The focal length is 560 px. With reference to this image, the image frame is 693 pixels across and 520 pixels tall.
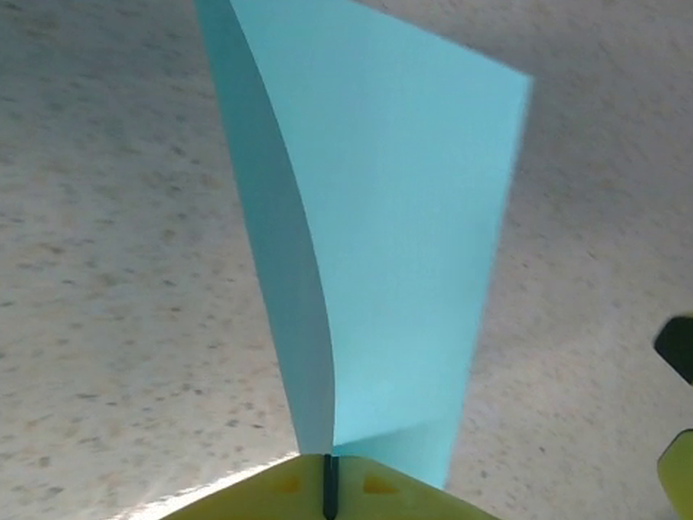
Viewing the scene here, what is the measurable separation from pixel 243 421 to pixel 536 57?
26.0 centimetres

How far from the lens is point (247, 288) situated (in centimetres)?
23.6

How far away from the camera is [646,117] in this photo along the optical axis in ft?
1.30

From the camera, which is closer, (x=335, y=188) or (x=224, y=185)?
(x=335, y=188)

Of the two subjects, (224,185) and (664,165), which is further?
(664,165)

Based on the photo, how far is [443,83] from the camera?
0.405ft

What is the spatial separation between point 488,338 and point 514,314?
2.5 cm

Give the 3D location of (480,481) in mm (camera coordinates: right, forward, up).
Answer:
(75, 316, -125)

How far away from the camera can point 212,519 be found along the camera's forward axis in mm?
67

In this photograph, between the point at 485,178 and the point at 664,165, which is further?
the point at 664,165

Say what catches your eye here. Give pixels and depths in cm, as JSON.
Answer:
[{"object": "paper", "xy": [397, 223], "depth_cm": 12.3}]

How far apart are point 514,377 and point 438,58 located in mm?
249

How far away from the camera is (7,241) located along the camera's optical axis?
187mm

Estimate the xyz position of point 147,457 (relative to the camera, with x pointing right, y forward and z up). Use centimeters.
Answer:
(-7.8, 21.4, -7.7)

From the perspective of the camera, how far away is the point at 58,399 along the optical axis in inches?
7.73

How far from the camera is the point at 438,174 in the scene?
12.8 centimetres

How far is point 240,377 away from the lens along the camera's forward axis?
0.23 meters

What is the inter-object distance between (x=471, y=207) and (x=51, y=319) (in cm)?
15.1
